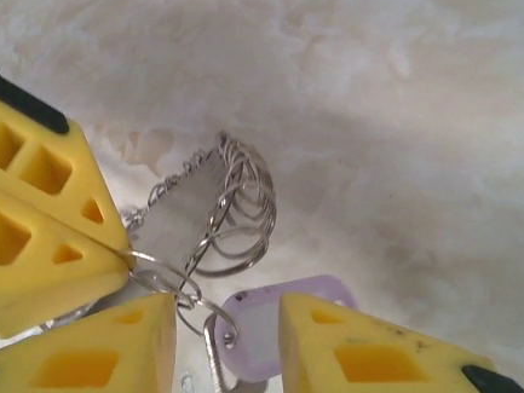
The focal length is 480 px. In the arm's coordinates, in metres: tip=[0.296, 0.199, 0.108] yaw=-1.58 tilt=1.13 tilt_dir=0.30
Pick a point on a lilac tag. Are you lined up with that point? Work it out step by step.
Lilac tag: pixel (253, 358)
Going straight down, the gripper lands at: (379, 371)
Gap right in the image ≈ -0.012 m
Gap up in the image ≈ -0.003 m
Image right, in the arm's axes = (cos(yaw), sin(yaw)) = (cos(-1.58), sin(-1.58)) = (-0.009, -1.000)
Image up, in the arm's axes = (-sin(yaw), cos(yaw)) = (1.000, -0.009)
Move = gap right × image right + gap up × image up = -0.012 × (-0.009, -1.000) + (-0.003) × (1.000, -0.009) = (-0.003, 0.012) m
Goal = tip + move = (0.296, 0.199) + (-0.003, 0.012) = (0.293, 0.211) m
Distance to move = √((-0.003)² + 0.012²) = 0.012 m
Lined up (within 0.02 m)? 0.012 < 0.02, so yes
